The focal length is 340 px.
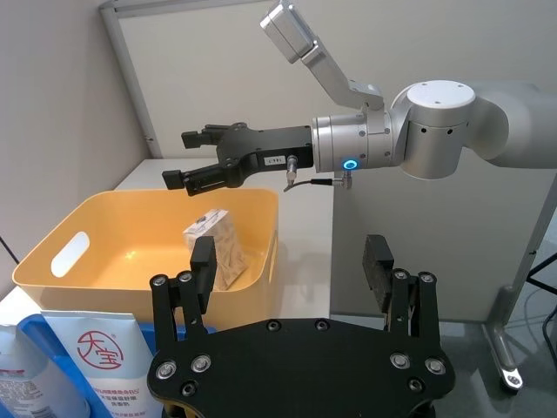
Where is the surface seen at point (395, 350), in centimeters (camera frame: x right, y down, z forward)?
(3.8, 4.6, 11.1)

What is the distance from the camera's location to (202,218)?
45.6 cm

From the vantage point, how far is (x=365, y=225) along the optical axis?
1.07 metres

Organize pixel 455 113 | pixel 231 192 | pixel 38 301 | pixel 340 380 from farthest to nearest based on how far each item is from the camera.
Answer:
pixel 231 192, pixel 38 301, pixel 455 113, pixel 340 380

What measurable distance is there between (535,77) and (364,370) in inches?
36.70

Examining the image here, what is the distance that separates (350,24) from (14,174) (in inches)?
27.21

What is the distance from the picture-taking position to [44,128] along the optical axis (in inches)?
22.42

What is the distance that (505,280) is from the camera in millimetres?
1189

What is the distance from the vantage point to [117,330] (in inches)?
9.67

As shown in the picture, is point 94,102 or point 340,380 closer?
point 340,380

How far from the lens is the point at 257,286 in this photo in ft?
1.22

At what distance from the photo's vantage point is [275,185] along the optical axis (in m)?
0.81

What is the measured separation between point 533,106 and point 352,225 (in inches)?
31.43

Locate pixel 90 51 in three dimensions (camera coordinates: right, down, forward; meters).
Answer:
(-0.378, -0.318, 0.682)

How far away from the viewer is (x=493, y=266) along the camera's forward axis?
114.7cm

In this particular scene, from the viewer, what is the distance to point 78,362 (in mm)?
266

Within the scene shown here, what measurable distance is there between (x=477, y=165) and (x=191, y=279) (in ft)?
3.18

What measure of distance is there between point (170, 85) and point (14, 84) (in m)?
0.37

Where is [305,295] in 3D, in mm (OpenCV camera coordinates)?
(41, 127, 506)

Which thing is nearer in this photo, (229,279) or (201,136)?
(201,136)

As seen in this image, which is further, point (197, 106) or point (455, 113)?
point (197, 106)

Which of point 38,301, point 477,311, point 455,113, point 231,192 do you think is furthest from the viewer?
point 477,311

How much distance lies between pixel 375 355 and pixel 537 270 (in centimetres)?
166.3
